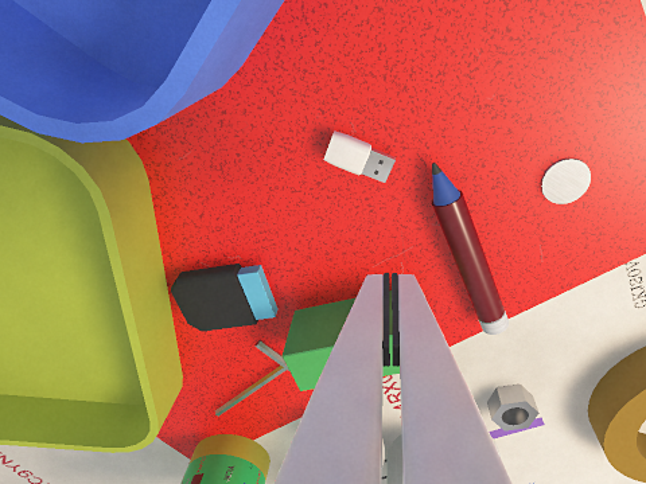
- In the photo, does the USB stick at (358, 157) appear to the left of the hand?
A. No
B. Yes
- B.
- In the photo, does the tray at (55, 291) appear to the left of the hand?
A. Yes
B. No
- A.
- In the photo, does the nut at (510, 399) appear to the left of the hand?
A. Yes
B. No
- B.
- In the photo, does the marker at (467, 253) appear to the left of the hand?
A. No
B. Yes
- A.
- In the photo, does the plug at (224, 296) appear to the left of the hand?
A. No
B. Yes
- B.
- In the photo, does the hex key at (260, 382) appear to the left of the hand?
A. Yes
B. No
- A.
